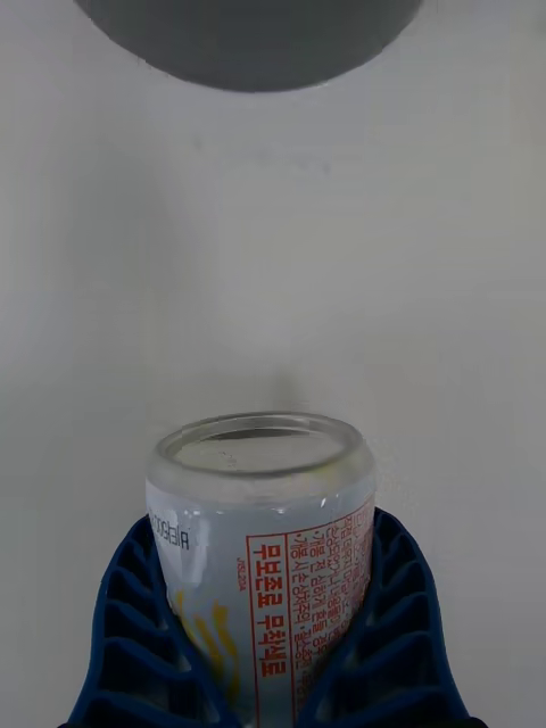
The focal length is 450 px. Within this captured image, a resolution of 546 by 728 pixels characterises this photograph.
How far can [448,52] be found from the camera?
178mm

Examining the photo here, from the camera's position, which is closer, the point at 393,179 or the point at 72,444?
the point at 72,444

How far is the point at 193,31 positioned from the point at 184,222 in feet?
0.189

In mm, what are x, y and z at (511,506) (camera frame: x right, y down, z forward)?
(87, 51, 160)

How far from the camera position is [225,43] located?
0.142m

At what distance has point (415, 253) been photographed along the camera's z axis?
168mm

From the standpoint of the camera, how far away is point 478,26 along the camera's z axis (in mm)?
180

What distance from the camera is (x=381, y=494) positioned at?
0.156 meters

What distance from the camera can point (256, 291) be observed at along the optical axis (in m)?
0.160

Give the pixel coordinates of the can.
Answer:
[266, 536]

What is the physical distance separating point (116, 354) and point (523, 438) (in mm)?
149

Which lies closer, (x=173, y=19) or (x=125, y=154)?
(x=173, y=19)

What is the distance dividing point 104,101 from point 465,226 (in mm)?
143

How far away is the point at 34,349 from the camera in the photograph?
151mm

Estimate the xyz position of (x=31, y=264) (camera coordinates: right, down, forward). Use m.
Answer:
(-0.083, -0.035, 0.153)

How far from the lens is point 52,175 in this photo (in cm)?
15.7
